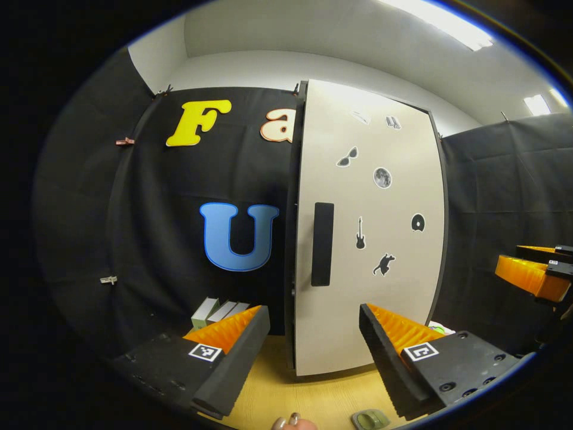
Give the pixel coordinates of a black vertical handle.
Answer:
(322, 243)

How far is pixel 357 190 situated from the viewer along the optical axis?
1.153 feet

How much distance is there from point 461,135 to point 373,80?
0.769 metres

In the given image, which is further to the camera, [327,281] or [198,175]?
[198,175]

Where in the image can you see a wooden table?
[302, 394]

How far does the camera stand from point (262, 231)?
79.3 cm

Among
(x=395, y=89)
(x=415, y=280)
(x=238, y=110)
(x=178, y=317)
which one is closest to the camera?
(x=415, y=280)

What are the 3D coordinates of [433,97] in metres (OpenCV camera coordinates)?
(1.128, -1.108, 0.901)

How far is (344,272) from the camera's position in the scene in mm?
339

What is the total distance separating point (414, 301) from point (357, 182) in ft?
1.140

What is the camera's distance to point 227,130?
78.2cm

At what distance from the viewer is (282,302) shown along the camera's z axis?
0.784 meters

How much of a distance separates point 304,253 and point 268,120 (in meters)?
0.783

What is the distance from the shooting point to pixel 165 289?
0.680 meters

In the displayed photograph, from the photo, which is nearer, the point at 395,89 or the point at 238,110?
the point at 238,110

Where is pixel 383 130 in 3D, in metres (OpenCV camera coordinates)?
(0.219, -0.229, 0.365)

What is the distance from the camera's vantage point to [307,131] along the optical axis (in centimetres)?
36.2

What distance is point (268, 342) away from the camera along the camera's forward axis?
66.5 cm

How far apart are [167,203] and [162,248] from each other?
214 millimetres
